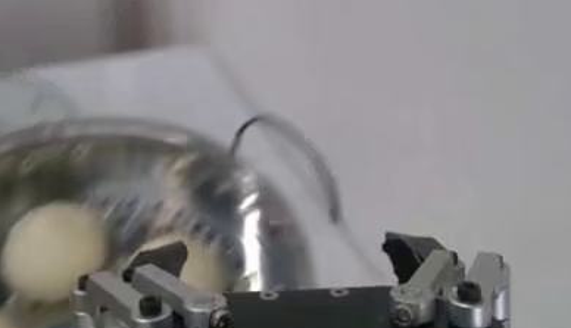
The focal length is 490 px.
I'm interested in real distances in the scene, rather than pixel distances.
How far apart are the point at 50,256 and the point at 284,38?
0.377m

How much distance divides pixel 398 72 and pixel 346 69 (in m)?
0.075

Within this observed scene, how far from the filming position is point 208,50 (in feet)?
2.667

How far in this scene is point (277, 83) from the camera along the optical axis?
64.4 cm

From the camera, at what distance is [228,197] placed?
1.370 ft

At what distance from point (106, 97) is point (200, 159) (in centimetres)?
44.1

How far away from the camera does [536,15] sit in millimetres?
334

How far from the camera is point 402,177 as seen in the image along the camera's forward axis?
49.5cm

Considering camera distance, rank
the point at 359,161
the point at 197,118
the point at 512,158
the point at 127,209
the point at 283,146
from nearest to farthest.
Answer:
the point at 512,158 → the point at 127,209 → the point at 359,161 → the point at 283,146 → the point at 197,118

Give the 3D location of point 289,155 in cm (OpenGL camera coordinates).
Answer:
(0.4, 1.3, -67.8)

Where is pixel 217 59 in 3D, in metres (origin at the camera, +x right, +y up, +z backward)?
(-0.115, 0.174, -0.795)

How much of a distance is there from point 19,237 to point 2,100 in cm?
44.4

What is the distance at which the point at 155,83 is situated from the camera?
2.766 ft

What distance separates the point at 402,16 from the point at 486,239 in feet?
0.681

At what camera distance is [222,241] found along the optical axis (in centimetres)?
40.8

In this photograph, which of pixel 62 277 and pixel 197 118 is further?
pixel 197 118

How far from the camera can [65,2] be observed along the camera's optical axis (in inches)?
44.42

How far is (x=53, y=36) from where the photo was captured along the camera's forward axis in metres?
1.169

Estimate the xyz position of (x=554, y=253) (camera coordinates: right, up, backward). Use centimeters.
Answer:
(20.1, -6.7, -37.6)

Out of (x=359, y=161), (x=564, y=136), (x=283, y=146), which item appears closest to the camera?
(x=564, y=136)

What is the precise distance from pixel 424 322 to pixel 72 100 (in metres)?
0.740

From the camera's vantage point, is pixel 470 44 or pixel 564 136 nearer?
pixel 564 136

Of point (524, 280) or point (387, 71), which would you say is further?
point (387, 71)
